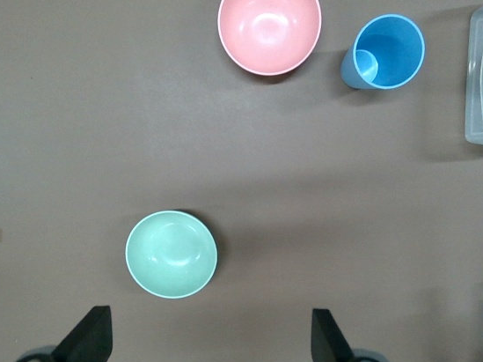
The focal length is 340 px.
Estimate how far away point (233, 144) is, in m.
0.519
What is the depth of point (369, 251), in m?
0.541
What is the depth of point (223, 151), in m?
0.522
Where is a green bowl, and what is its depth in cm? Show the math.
Pixel: (171, 249)
Opposite edges: (139, 222), (203, 286)
Size in pixels = √((203 − 139)² + (286 − 222)²) = 91 px
Physical size ≈ 13.6 cm
Distance from the camera = focal length × physical size / size in pixels = 340 × 13.6 / 91 = 50.8 cm
